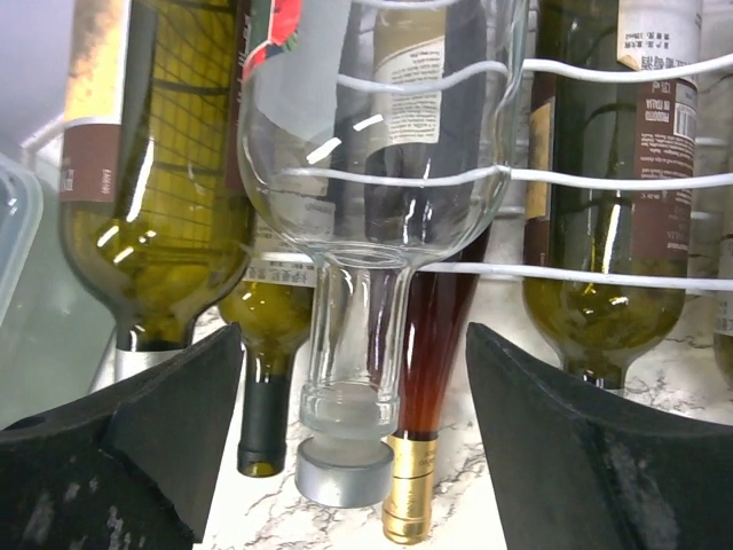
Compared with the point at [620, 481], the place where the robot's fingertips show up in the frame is higher.
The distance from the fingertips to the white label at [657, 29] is 18cm.
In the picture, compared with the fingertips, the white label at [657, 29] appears higher.
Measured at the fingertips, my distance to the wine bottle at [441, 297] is 10cm.
